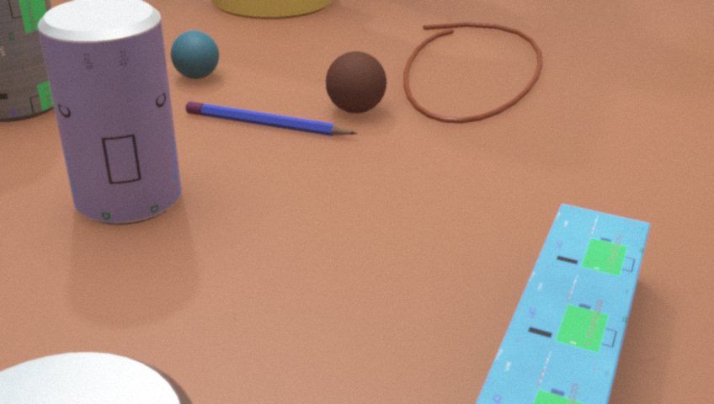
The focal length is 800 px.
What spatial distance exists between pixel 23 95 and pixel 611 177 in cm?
42.5

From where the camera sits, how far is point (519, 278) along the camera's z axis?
17.50 inches

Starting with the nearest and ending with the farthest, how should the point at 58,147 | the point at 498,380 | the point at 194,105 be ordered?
the point at 498,380 → the point at 58,147 → the point at 194,105

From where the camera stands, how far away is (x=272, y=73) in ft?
2.251

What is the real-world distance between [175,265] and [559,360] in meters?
0.222

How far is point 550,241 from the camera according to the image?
41.0 centimetres

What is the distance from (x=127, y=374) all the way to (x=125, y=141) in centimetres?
25.4

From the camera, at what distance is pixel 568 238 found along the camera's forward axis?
1.352 feet

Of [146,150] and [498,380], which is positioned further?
[146,150]

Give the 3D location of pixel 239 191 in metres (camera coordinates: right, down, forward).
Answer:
(-0.076, -0.007, 0.520)

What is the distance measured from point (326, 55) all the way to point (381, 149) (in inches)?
7.22

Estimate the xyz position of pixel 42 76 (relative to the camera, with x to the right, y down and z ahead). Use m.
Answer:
(-0.233, -0.093, 0.595)

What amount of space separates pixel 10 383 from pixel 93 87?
9.66 inches

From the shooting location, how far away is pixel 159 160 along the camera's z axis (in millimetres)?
473

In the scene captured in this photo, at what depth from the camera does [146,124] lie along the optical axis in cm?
45.6

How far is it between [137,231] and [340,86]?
195mm

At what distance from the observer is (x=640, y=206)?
0.510 metres

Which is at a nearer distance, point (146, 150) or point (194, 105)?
point (146, 150)

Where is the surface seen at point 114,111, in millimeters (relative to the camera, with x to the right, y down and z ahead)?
(-134, -50, 442)

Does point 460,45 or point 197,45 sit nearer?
point 197,45

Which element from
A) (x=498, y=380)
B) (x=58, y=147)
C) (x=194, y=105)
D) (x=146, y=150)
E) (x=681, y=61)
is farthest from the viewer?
(x=681, y=61)

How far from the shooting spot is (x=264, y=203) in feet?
1.666

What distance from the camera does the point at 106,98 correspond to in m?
0.437
